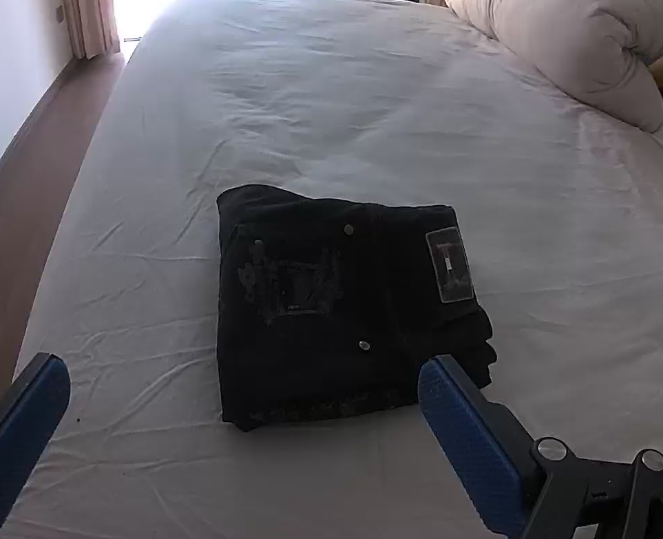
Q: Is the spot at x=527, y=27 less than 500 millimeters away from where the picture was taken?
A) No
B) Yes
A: A) No
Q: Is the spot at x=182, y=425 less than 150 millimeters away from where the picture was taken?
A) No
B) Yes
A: A) No
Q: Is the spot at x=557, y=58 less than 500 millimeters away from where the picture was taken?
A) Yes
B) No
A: B) No
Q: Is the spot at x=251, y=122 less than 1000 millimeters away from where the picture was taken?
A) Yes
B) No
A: A) Yes
